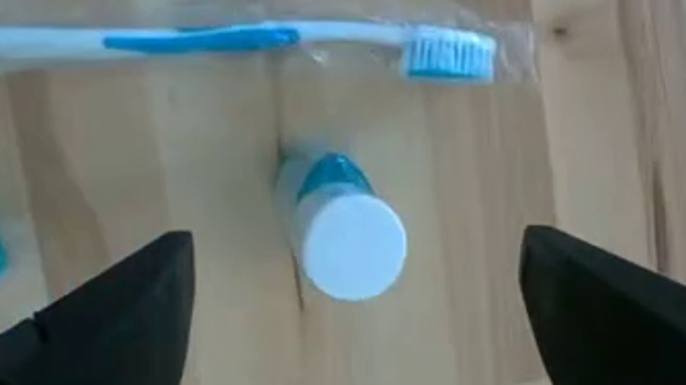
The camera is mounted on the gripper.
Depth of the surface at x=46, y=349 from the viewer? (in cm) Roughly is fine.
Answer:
Around 7 centimetres.
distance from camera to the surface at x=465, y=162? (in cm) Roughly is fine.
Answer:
That's 24 centimetres.
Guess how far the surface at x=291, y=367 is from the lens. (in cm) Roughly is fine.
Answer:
24 centimetres, roughly.
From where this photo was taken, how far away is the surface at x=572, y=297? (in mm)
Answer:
I'd say 94 millimetres.
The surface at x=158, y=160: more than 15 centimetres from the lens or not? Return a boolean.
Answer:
true
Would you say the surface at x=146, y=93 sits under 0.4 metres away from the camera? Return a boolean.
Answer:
true
